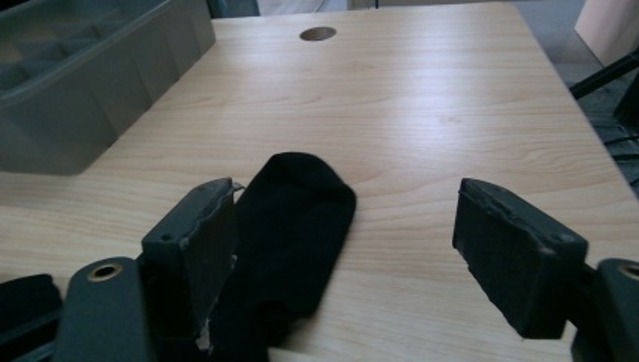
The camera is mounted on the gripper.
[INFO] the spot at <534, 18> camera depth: 73.0 in.
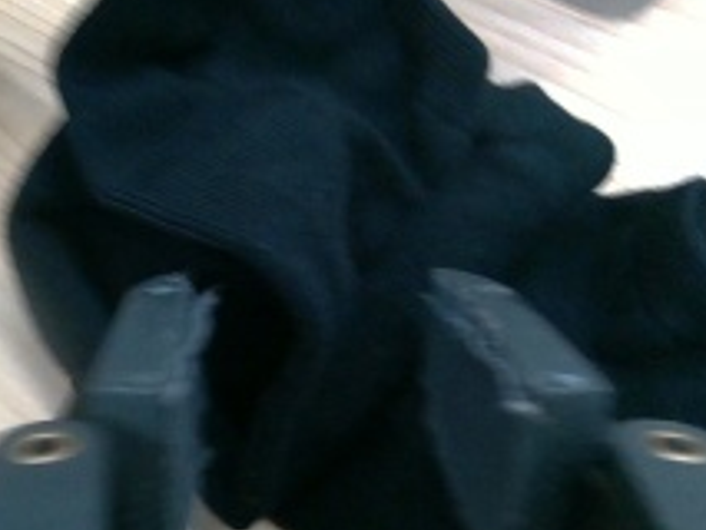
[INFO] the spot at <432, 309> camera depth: 3.8 in.
